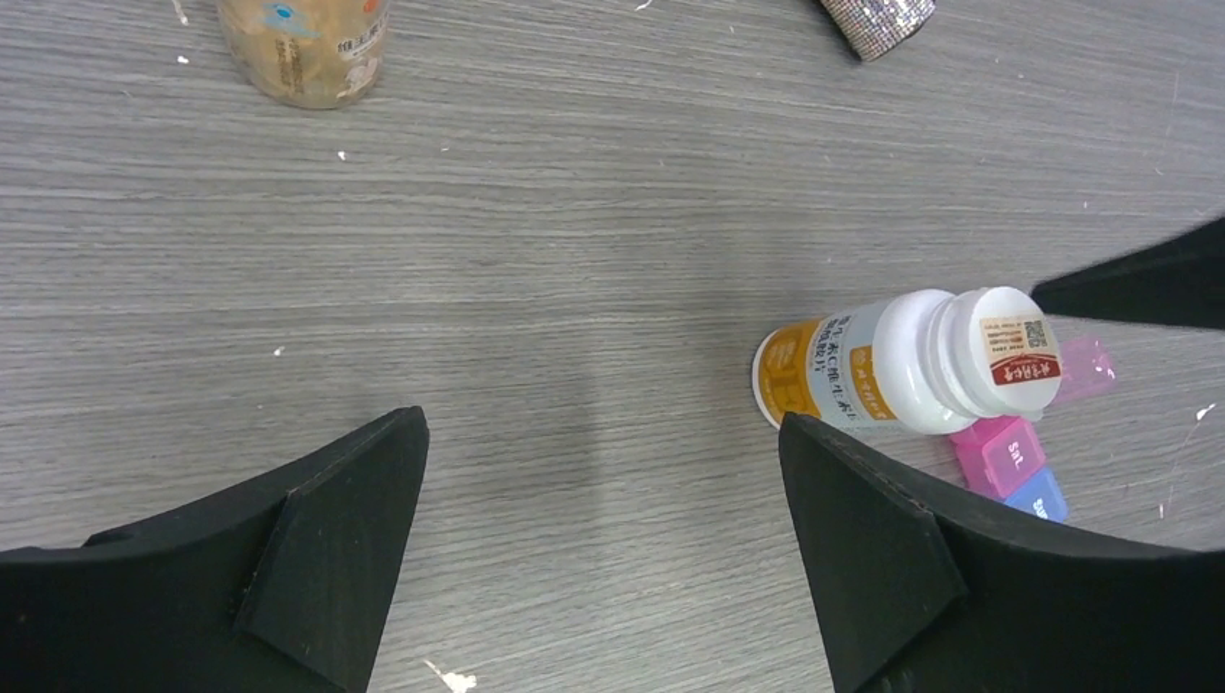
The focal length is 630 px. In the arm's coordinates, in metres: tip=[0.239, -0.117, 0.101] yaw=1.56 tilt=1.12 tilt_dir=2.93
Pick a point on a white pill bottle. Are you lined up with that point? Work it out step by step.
White pill bottle: at (925, 361)
Going straight down, the gripper lands at: (508, 442)
Error right in the image ≈ 0.109 m
Error up in the image ≈ 0.023 m
Image right, in the arm's axes = (cos(yaw), sin(yaw)) = (cos(1.56), sin(1.56)) = (0.011, 1.000)
Image up, in the arm's axes = (-sin(yaw), cos(yaw)) = (-1.000, 0.011)
Move = error right × image right + error up × image up = 0.109 × (0.011, 1.000) + 0.023 × (-1.000, 0.011) = (-0.022, 0.109) m
Goal = tip + move = (0.239, -0.117) + (-0.022, 0.109) = (0.217, -0.008) m
Length of the move = √((-0.022)² + 0.109²) = 0.111 m
Lined up (within 0.02 m)? 0.111 ≥ 0.02, so no
